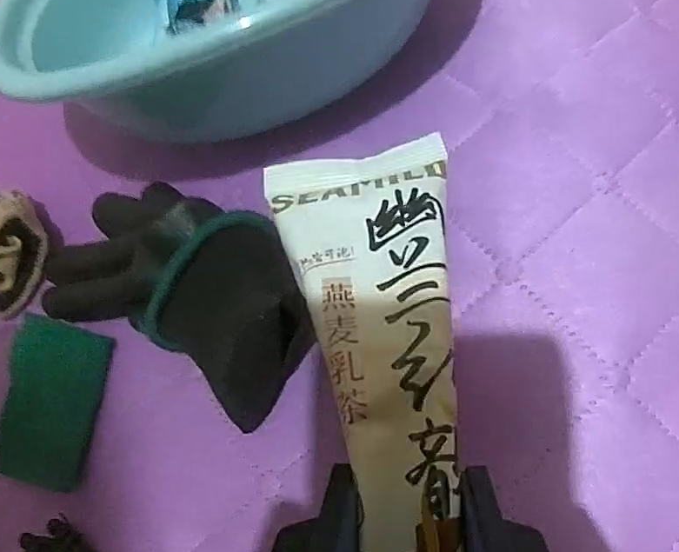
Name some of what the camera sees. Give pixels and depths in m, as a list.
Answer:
- packet (393,331): 0.122 m
- blue basin (210,26): 0.160 m

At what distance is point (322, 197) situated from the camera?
6.07 inches

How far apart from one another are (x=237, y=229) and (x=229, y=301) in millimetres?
30

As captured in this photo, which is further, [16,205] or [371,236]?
[16,205]

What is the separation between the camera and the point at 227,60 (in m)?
0.186

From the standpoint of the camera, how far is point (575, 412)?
17.1cm

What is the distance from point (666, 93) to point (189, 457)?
0.277 meters

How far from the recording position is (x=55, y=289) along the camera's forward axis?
0.753 ft

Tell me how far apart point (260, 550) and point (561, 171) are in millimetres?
197

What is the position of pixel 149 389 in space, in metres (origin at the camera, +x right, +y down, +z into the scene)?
(-0.083, 0.046, 0.217)

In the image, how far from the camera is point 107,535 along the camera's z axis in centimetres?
19.3

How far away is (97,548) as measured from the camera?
0.191 m

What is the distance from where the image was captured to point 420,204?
13.9 cm

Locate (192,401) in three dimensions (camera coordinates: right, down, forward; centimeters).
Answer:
(-6.1, 5.0, 21.0)

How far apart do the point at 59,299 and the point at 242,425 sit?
11.0 centimetres

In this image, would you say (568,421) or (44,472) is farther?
(44,472)

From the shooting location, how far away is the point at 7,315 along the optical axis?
24.8 centimetres

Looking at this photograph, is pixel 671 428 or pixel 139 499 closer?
pixel 671 428
